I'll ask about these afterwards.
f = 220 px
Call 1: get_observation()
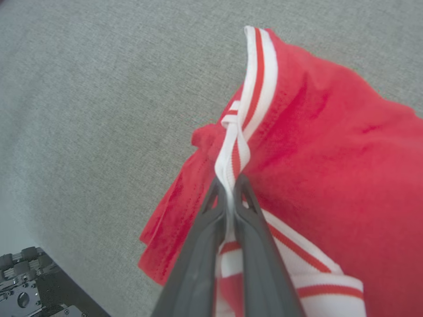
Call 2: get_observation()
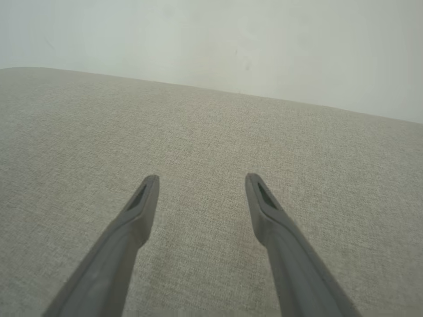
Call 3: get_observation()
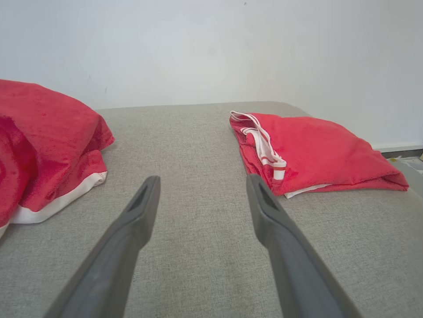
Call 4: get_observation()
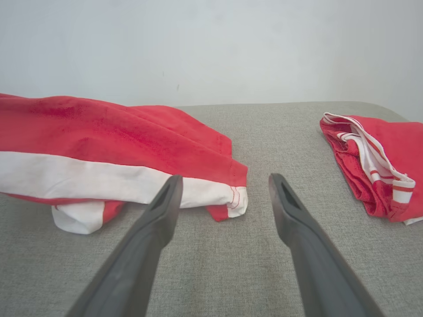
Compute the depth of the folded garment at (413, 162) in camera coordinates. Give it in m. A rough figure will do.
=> 0.19
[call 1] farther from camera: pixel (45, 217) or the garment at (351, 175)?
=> pixel (45, 217)
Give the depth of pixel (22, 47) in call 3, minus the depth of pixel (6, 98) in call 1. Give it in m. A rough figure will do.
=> 0.31
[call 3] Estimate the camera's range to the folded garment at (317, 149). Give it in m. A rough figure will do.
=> 0.27
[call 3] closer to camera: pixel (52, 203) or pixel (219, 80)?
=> pixel (52, 203)
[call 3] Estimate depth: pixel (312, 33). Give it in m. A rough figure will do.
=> 0.62
